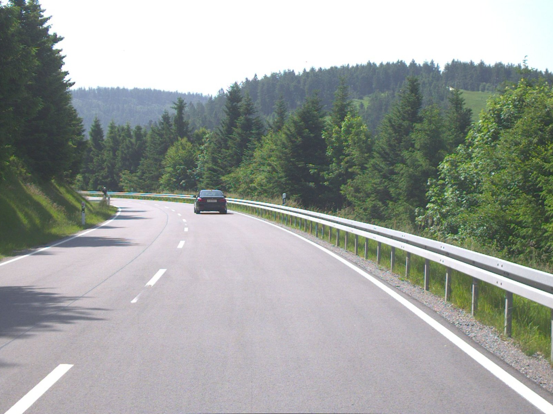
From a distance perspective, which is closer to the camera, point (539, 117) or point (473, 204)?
point (539, 117)

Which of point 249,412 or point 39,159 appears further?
point 39,159

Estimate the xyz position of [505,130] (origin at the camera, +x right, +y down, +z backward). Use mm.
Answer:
(8469, -2806, -43702)

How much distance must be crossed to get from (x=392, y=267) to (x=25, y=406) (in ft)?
51.2

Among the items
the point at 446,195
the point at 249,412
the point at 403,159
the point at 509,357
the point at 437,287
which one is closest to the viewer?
the point at 249,412

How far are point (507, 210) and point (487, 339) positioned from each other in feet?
82.2

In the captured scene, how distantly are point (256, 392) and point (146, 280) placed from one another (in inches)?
424

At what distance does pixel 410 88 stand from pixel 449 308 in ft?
195

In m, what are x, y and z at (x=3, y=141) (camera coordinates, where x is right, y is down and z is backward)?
(-8.79, -2.11, -38.10)

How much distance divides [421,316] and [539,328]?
2755mm

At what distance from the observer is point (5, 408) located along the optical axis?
8364 millimetres

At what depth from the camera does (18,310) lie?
50.0ft

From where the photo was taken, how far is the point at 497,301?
1435 cm

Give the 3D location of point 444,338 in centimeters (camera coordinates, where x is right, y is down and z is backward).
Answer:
(174, 135, -1222)

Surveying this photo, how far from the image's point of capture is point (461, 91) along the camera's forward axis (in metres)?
71.0

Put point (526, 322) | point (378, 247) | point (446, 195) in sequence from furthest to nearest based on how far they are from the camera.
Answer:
point (446, 195) → point (378, 247) → point (526, 322)

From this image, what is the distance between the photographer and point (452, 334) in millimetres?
12541

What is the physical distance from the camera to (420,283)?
20.0 m

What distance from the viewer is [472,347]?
11.5 metres

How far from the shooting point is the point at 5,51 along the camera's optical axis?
39.5 meters

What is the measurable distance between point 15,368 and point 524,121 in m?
31.6

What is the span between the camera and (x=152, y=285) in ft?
61.2

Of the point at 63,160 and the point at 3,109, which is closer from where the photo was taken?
the point at 3,109
